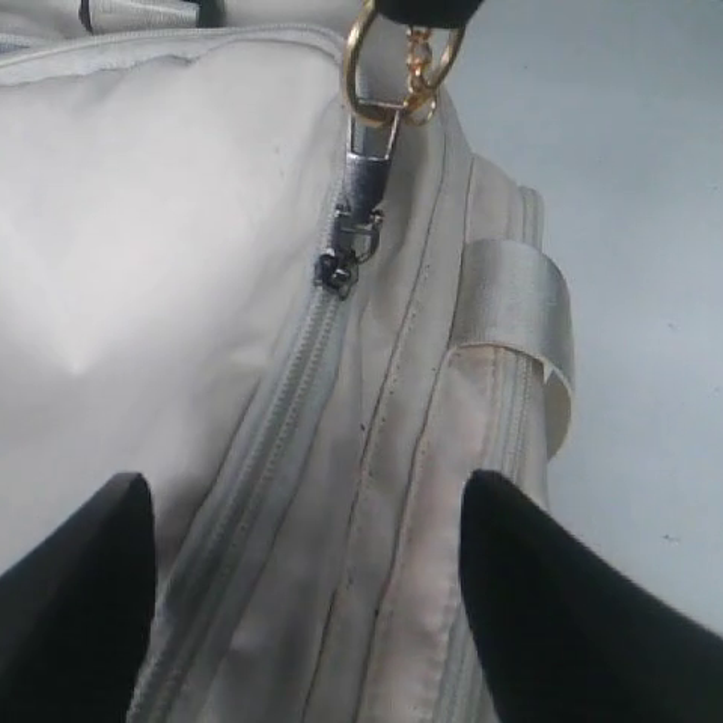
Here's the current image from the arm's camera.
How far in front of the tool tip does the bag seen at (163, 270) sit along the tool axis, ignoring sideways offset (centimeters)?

It's 12.2 cm.

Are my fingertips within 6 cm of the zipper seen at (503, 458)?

No

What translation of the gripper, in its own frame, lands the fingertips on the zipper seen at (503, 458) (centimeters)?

You'd move 5.0 cm right, 2.4 cm down and 6.1 cm forward.

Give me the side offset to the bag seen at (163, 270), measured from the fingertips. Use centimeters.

4.3 cm left, more or less.

